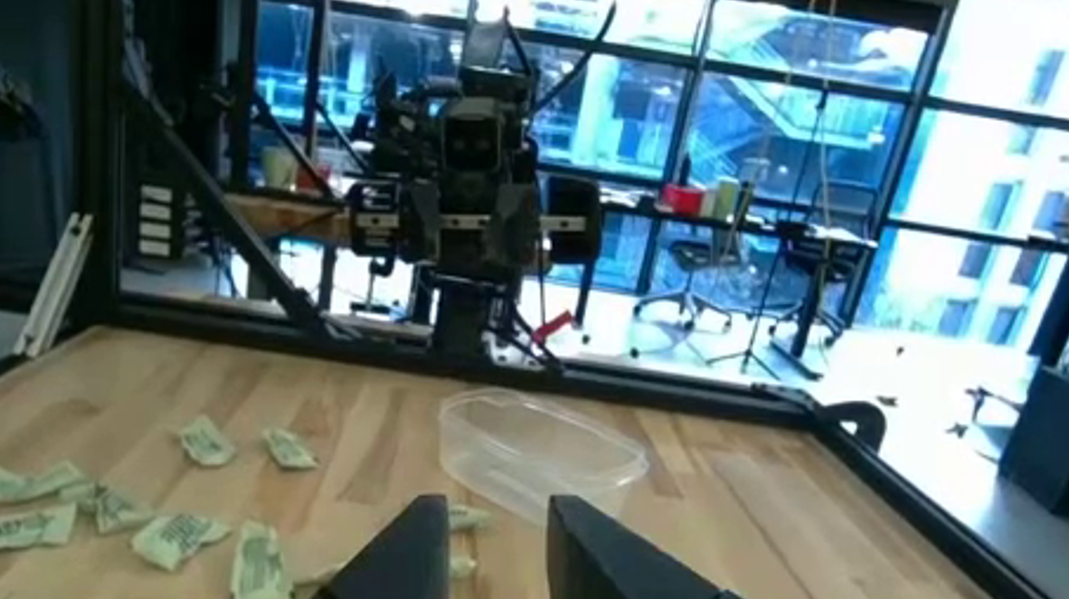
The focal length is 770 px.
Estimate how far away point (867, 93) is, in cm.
377.3
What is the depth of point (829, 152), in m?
3.862
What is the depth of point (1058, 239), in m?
3.656
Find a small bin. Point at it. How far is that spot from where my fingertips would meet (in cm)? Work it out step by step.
Where the fingertips would meet: pixel (514, 536), depth ~ 10.9 cm
Small bin: pixel (527, 449), depth ~ 56.0 cm
Forward = object depth - fingertip depth = 56.0 - 10.9 = 45.1 cm
Right of the fingertips ~ 5.3 cm
Down from the fingertips ~ 1.3 cm
Straight-line distance = sqrt(forward**2 + right**2 + down**2) = sqrt(45.1**2 + 5.3**2 + 1.3**2) = 45.4 cm
